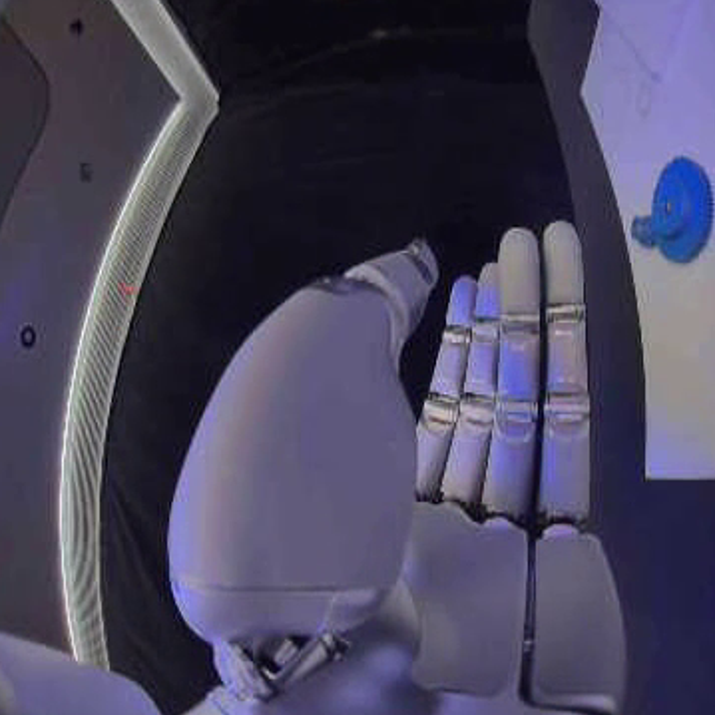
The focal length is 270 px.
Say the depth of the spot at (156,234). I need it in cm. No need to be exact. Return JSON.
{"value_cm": 128}
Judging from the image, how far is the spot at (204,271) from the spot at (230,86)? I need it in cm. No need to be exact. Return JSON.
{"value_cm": 108}
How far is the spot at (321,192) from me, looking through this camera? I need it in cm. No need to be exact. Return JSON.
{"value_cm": 83}
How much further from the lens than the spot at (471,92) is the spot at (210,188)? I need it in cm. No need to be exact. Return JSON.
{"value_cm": 44}
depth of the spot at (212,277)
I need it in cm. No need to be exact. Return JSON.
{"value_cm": 97}
